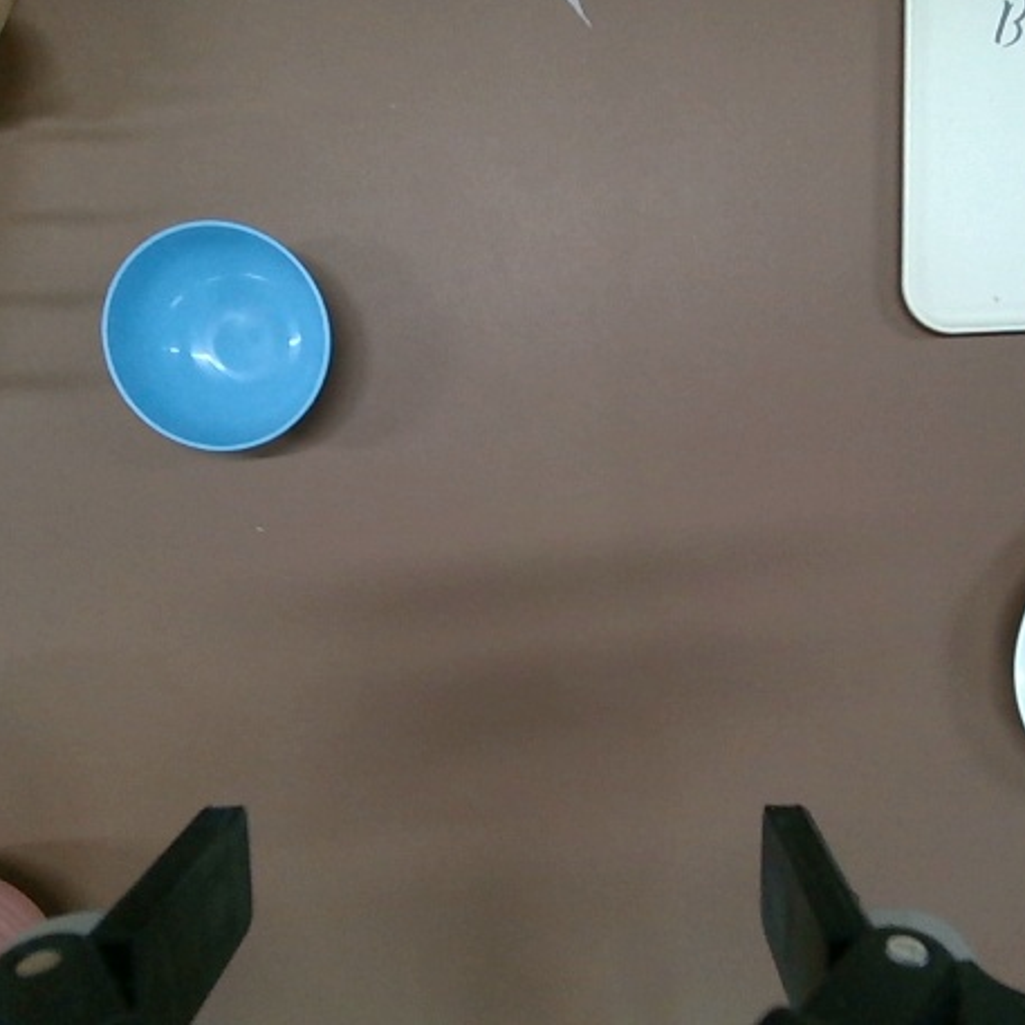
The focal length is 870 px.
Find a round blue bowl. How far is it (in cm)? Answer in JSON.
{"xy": [214, 317], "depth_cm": 54.8}
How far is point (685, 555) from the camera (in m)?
0.59
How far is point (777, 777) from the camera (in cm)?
61.2
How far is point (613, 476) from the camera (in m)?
0.58
